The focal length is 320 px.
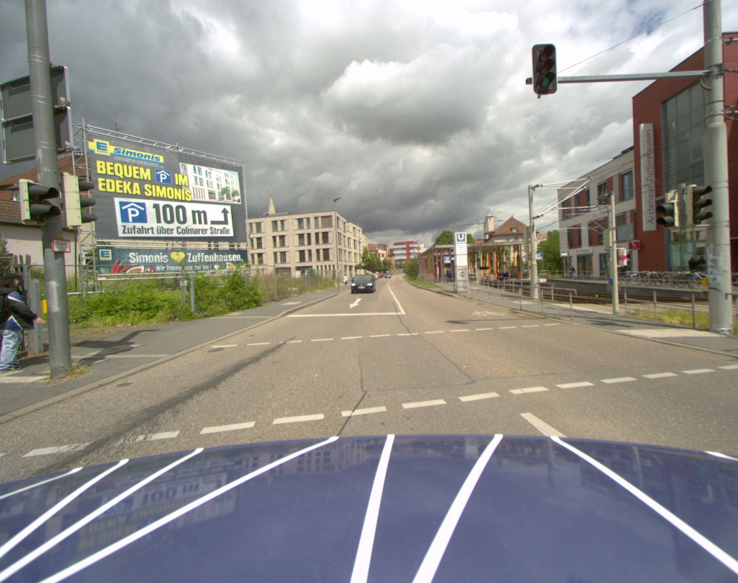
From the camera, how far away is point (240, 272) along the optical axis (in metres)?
14.2

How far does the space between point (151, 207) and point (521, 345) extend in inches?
600

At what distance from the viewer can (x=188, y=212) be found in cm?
1510

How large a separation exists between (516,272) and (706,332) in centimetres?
4271

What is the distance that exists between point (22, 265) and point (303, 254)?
61132 millimetres

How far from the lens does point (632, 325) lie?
27.9ft

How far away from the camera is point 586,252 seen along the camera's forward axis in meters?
36.4

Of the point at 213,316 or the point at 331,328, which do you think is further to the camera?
the point at 213,316

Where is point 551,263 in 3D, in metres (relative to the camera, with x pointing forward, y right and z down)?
(62.64, 37.56, -5.73)

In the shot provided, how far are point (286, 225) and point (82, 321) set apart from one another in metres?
58.4

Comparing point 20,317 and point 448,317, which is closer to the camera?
point 20,317

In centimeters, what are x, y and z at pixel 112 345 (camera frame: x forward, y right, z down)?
(849, -631, 130)

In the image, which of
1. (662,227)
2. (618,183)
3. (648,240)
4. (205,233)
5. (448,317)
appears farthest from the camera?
(618,183)

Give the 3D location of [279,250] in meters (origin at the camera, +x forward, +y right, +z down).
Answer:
(68.62, -18.52, -8.86)

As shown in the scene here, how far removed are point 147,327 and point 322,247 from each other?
2204 inches

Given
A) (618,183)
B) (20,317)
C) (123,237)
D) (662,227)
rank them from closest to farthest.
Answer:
(20,317) → (662,227) → (123,237) → (618,183)

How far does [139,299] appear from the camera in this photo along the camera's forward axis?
1176 centimetres

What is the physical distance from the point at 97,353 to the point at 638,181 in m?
37.0

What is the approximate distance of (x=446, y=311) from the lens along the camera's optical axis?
1324cm

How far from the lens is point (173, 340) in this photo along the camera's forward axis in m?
8.81

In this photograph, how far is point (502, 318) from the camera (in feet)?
35.5

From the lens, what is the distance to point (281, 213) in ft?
226

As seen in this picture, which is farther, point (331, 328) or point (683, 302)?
point (683, 302)
